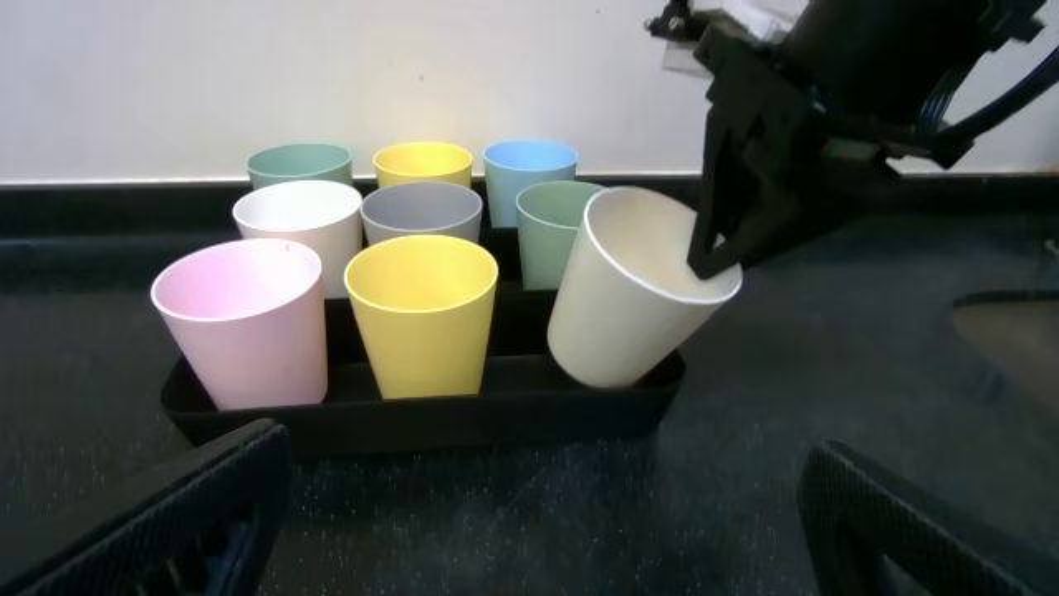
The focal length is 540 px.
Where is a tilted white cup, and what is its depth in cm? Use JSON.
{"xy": [627, 307], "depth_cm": 22.9}
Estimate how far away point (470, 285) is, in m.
0.287
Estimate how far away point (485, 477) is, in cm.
27.0
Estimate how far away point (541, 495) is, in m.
0.261
